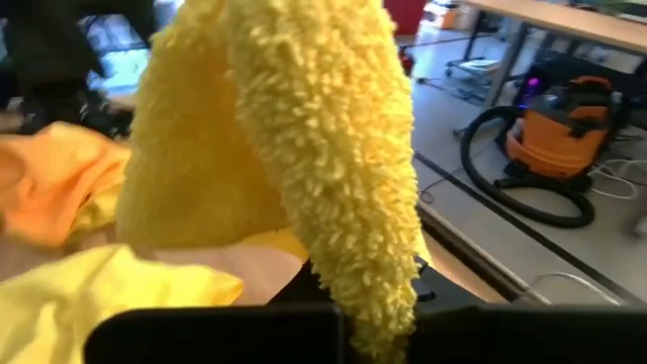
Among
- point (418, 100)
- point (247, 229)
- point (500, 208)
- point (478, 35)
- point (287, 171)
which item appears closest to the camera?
point (287, 171)

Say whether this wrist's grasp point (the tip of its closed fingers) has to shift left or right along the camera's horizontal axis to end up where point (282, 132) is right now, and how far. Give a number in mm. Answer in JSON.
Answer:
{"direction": "left", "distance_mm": 20}

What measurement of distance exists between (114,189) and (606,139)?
98.89 inches

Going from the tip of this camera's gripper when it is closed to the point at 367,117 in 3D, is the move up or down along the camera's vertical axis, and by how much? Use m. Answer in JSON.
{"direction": "up", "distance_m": 0.032}

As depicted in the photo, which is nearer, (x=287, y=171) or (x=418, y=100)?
(x=287, y=171)

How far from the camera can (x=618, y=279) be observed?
1.55m

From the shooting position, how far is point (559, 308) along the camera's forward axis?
0.04m

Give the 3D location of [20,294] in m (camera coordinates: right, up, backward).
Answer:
(-0.262, -0.095, -0.277)

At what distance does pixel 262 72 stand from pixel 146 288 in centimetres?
28.7

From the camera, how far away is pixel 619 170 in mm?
2292

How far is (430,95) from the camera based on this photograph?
10.254 feet

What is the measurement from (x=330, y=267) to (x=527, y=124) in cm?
244.2

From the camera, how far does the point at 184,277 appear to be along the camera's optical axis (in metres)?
0.32

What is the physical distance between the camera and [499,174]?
7.108 feet

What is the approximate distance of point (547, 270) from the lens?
5.096ft

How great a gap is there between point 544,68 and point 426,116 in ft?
3.09

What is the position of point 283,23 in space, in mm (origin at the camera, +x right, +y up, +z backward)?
(-9, 31, -64)

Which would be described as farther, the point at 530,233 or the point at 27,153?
the point at 530,233

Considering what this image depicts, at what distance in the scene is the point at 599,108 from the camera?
1.89 m

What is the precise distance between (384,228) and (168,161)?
0.249 feet

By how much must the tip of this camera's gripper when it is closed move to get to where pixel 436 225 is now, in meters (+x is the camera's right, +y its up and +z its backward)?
(0.140, -0.042, -0.356)

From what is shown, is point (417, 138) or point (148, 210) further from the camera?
point (417, 138)

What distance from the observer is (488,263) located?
0.42 meters

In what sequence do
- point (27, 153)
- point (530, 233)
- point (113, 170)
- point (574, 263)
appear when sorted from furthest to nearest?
1. point (530, 233)
2. point (574, 263)
3. point (113, 170)
4. point (27, 153)

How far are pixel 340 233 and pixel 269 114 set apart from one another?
2.8 centimetres

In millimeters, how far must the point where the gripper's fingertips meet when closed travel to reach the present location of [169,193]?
66

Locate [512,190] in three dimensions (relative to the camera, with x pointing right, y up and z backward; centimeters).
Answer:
(113.5, -4.6, -203.6)
